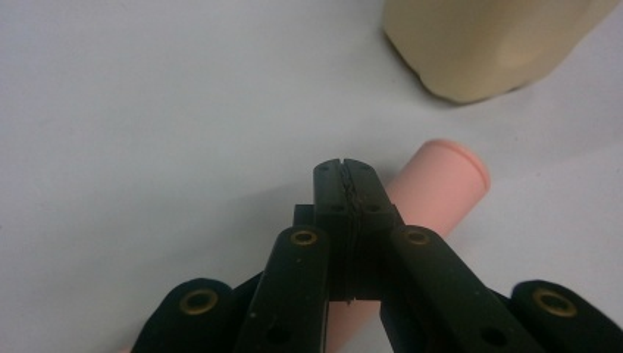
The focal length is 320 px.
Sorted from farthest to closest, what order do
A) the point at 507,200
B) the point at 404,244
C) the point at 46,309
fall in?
the point at 507,200, the point at 46,309, the point at 404,244

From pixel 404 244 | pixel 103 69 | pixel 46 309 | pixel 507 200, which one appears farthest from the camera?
pixel 103 69

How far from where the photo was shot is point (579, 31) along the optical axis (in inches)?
5.61

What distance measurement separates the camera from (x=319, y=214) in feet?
0.26

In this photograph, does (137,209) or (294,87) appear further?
(294,87)

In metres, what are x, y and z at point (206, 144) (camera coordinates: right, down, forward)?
(-0.050, -0.015, 0.153)

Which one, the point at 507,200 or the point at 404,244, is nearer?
the point at 404,244

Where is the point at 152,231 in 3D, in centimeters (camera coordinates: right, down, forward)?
(-6.6, 2.3, 13.2)

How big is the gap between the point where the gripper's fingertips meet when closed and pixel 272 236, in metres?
0.04

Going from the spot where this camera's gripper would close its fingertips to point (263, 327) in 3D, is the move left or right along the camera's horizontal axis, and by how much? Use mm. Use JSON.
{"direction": "left", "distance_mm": 18}

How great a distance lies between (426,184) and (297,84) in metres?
0.10

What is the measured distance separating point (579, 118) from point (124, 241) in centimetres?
23.8

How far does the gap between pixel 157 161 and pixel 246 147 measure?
41 mm

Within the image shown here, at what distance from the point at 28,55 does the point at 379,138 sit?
0.19 meters

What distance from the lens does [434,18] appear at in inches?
5.70

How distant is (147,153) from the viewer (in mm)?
149

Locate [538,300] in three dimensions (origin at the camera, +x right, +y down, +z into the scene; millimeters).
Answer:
(41, 23, 57)

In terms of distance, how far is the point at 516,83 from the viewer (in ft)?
0.54

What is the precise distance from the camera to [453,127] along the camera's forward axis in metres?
0.17

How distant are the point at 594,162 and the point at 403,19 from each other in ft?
0.40

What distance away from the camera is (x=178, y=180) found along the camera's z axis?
14.3 cm

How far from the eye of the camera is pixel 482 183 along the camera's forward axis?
114 mm

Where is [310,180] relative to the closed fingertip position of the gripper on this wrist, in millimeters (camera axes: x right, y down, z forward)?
(-10, -5, 35)

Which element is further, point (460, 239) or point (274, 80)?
point (274, 80)

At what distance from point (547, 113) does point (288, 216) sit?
0.15 meters

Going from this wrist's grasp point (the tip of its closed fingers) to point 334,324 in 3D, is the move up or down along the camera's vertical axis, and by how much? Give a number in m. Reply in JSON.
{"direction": "down", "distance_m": 0.034}

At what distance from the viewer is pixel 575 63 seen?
196 millimetres
